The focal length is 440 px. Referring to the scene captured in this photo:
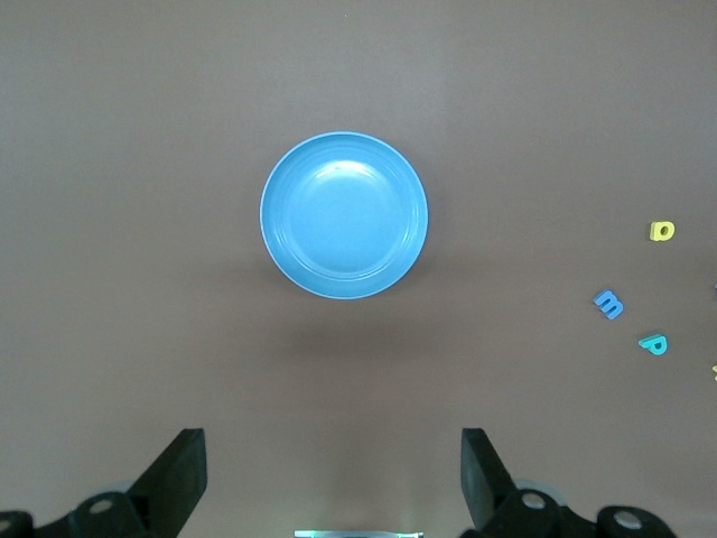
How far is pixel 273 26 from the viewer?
48.4 cm

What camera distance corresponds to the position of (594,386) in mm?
591

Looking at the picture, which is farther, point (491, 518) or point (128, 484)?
point (128, 484)

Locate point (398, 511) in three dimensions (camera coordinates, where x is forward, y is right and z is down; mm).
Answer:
(638, 54, 352)

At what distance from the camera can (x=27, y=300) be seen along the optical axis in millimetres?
559

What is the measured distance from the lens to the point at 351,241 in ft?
1.76

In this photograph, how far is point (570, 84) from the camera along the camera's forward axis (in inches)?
19.67

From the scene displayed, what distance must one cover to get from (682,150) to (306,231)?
0.46 metres

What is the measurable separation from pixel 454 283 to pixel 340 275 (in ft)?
0.48

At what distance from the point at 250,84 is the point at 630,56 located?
17.20 inches

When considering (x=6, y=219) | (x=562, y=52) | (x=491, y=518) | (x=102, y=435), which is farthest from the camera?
(x=102, y=435)

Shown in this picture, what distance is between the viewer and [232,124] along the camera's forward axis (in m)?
0.51

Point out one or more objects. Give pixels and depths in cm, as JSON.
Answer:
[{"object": "blue plate", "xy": [344, 215], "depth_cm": 53.1}]

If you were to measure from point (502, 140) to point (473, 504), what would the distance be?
466 millimetres

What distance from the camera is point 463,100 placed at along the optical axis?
50.3 cm

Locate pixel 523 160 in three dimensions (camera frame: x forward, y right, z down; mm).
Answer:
(520, 194, -136)

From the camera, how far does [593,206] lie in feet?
1.75

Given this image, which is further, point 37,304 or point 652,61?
point 37,304
